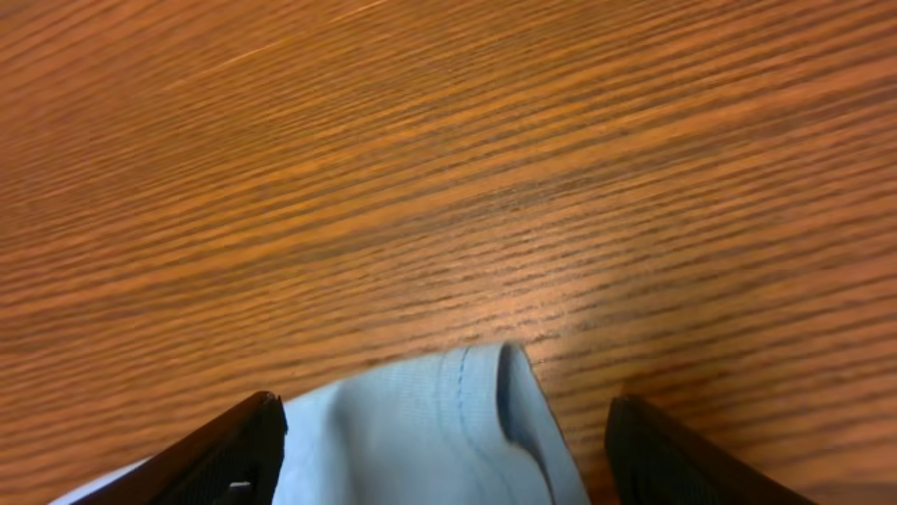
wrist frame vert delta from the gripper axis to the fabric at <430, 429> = Down 0.7 inches
